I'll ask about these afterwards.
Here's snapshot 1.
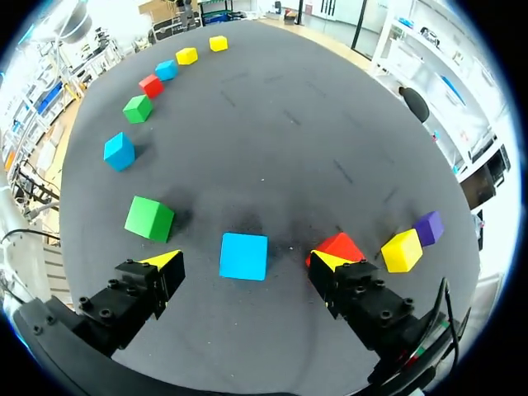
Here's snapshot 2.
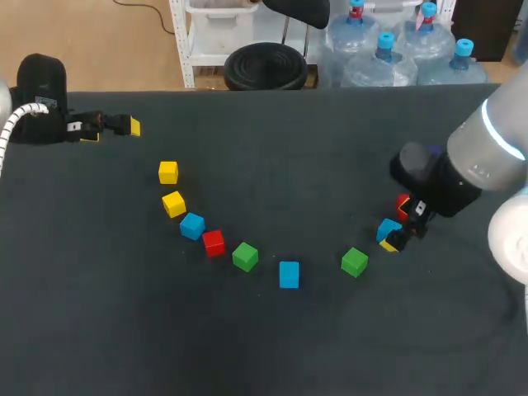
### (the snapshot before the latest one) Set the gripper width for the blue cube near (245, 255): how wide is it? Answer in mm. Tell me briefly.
I'd put it at 30 mm.

